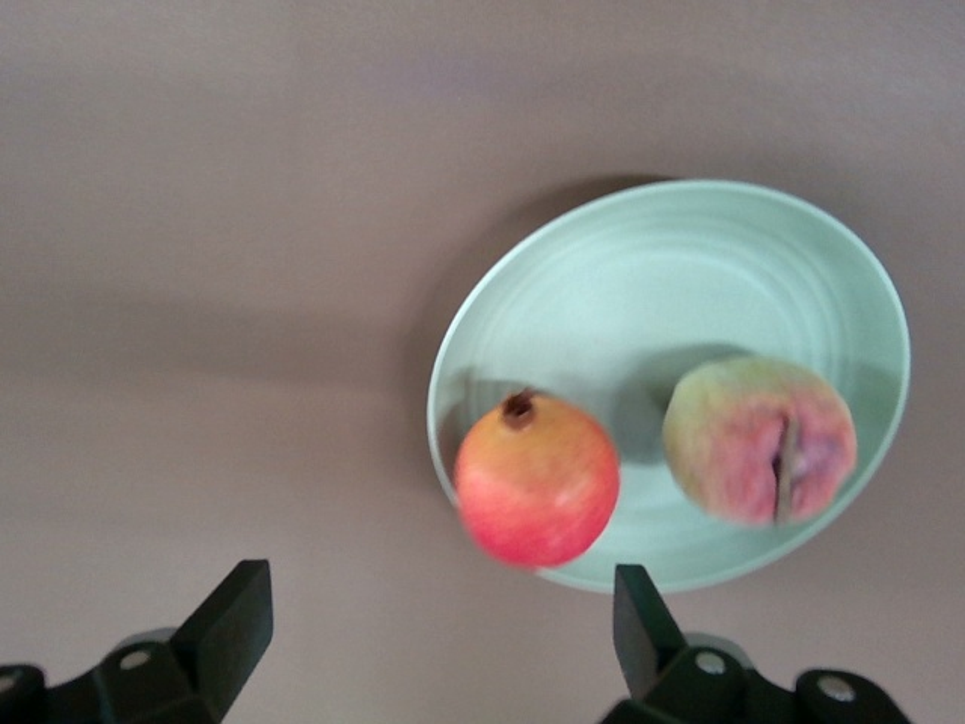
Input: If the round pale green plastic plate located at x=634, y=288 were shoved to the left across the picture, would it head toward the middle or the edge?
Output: the middle
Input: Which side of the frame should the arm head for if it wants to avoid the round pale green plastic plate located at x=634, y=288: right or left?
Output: left
